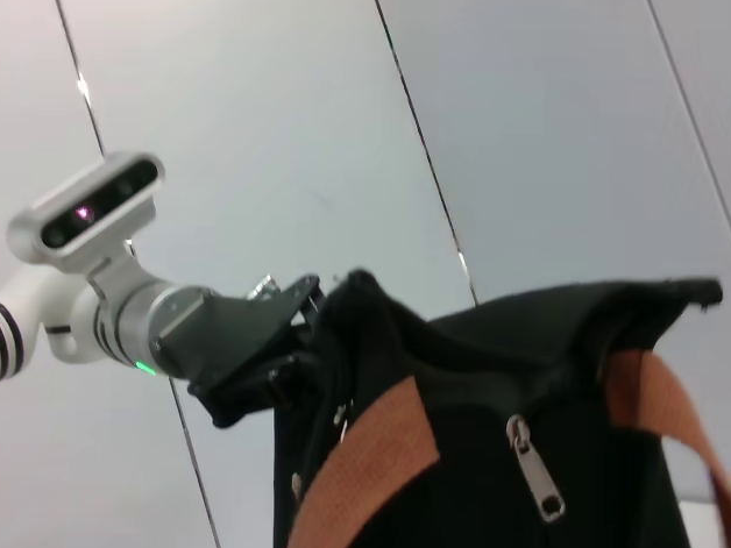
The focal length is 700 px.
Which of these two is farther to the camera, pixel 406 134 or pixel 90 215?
pixel 406 134

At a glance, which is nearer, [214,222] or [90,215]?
[90,215]

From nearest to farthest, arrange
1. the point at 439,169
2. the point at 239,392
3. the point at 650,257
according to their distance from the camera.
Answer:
the point at 239,392 → the point at 650,257 → the point at 439,169

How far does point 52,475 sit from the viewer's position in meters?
0.73

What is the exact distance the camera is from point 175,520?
77.0 centimetres

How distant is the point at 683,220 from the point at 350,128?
441 mm

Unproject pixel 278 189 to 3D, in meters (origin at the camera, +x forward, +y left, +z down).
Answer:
(0.878, 0.108, -0.106)

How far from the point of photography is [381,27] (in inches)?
37.97

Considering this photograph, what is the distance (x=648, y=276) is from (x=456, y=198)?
29.5cm

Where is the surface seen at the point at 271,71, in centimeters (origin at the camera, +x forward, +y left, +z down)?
(89.9, 11.9, -25.7)

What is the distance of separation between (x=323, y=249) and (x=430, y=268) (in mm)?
148

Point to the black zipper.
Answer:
(534,467)

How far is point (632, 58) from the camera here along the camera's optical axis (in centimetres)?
65.2

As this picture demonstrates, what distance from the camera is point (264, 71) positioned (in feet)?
2.94

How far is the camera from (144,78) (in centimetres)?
84.2

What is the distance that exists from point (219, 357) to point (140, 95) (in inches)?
22.00

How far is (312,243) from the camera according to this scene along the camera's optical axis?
882 mm

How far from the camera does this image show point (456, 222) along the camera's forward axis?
36.61 inches
